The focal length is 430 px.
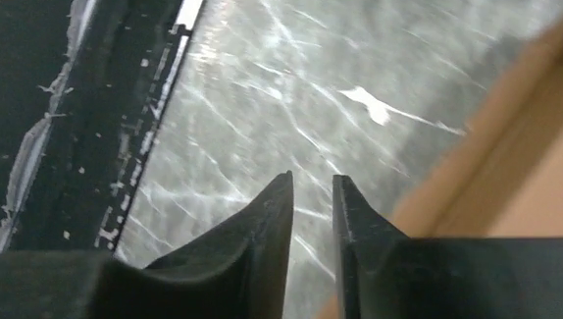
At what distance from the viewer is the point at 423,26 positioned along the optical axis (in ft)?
0.869

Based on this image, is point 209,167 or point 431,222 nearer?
point 431,222

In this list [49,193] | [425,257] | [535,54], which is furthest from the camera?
[49,193]

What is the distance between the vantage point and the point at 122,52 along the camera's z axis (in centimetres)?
27.8

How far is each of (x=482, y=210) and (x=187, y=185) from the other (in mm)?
181

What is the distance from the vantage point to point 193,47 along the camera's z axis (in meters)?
0.277

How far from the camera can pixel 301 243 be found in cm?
27.5

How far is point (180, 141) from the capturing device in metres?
0.279

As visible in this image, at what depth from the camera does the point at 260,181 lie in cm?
27.6

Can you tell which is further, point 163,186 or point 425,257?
point 163,186

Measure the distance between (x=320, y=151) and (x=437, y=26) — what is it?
0.112 meters

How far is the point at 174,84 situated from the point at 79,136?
0.067m

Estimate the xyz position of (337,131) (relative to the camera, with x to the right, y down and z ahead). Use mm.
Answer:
(37, -18, 271)

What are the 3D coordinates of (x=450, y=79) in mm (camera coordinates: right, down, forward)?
(110, -52, 265)

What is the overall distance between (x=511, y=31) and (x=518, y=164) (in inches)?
3.69

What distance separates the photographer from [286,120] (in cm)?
27.4

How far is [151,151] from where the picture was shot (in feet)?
0.921

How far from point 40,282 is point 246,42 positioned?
0.253 m

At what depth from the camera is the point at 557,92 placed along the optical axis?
0.768 ft

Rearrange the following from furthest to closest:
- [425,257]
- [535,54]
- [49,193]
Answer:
[49,193]
[535,54]
[425,257]

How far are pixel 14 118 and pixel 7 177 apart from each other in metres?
0.037

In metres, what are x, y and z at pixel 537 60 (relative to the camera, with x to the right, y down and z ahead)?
(0.165, -0.064, 0.253)
